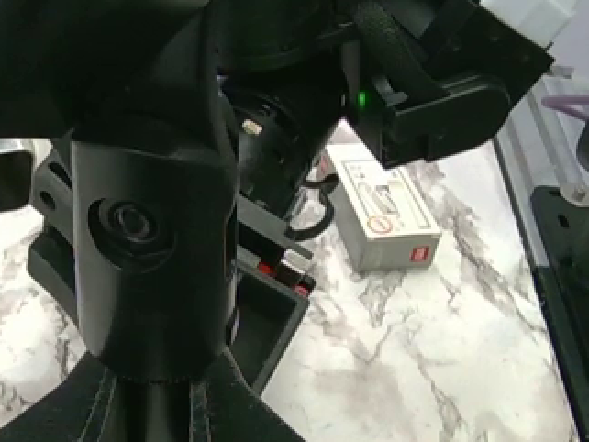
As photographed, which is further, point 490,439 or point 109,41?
point 490,439

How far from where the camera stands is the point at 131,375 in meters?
0.107

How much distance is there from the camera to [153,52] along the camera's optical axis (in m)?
0.084

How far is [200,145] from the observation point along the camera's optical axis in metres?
0.090

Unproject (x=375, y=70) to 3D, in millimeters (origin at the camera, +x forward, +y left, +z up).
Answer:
(300, -31, 60)

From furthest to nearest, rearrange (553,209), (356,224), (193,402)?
1. (553,209)
2. (356,224)
3. (193,402)

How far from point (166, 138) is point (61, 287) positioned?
19.3cm

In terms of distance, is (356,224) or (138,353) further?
(356,224)

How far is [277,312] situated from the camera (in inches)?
9.35

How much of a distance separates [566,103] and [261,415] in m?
0.671

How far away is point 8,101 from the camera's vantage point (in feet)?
0.264

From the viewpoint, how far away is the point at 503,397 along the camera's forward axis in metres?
0.450

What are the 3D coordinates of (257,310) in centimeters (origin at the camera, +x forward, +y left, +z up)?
(23.8, 1.3, -3.0)

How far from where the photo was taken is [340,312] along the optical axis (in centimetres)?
48.3

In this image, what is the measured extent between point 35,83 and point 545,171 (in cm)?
61.0

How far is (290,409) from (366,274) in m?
0.132

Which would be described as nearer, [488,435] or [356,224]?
[488,435]

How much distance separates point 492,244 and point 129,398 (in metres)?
0.478

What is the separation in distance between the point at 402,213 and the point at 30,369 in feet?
0.894

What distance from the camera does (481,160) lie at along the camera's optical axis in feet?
2.106

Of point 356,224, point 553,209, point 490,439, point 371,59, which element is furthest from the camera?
point 553,209

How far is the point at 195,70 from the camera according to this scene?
0.087 metres

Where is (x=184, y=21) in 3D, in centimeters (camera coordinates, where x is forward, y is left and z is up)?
(8.3, 1.3, 2.3)
